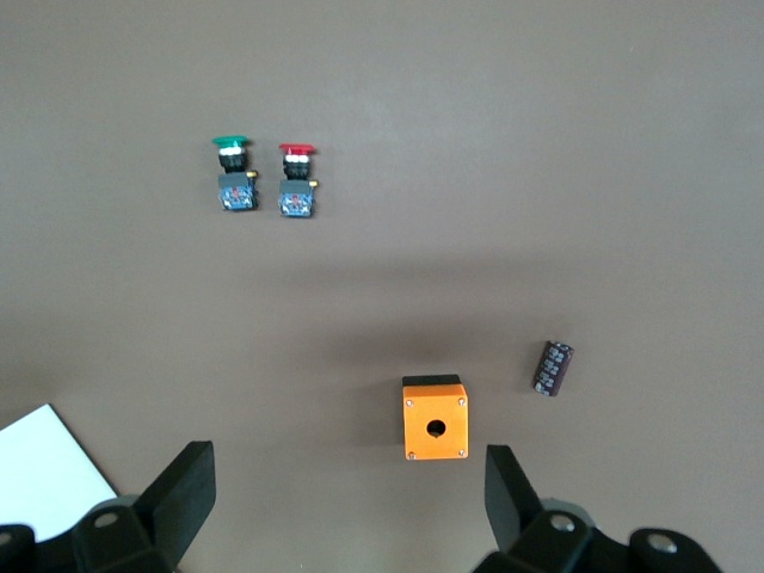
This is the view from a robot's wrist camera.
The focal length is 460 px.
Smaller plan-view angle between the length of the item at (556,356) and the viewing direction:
14°
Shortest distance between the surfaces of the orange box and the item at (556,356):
4 inches
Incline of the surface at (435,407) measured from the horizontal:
4°
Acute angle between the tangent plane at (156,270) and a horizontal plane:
0°
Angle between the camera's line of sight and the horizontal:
78°
